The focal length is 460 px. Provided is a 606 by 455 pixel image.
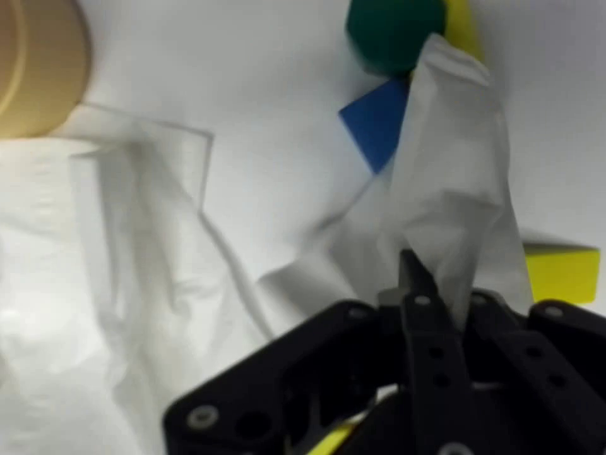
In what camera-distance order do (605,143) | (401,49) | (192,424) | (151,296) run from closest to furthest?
(192,424) < (401,49) < (605,143) < (151,296)

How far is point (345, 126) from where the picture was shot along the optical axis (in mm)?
231

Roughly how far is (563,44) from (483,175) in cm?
11.3

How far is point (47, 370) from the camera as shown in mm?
236

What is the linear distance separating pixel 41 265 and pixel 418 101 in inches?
7.15

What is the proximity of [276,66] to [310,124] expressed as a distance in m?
0.03

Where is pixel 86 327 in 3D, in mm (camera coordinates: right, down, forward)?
(-99, 46, 221)

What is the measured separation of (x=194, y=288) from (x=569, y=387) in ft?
0.66

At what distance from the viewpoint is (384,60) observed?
187mm

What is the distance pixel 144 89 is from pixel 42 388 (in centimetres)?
15.7

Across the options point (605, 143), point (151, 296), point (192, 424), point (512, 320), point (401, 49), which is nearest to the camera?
point (192, 424)

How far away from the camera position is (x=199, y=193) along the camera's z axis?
241 millimetres

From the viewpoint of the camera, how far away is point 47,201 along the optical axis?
0.22m

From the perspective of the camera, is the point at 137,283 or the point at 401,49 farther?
the point at 137,283

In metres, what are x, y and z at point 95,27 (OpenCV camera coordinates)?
(-0.103, -0.100, 0.241)

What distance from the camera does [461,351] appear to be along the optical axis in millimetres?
96

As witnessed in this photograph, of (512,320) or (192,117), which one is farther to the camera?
(192,117)

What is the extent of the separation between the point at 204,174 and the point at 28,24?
3.64 inches

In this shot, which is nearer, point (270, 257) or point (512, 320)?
point (512, 320)

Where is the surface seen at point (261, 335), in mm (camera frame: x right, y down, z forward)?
(-23, 59, 257)

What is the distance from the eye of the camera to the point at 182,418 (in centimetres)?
8.6

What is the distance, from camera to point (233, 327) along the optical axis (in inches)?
10.23

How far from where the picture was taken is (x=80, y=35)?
0.760 ft
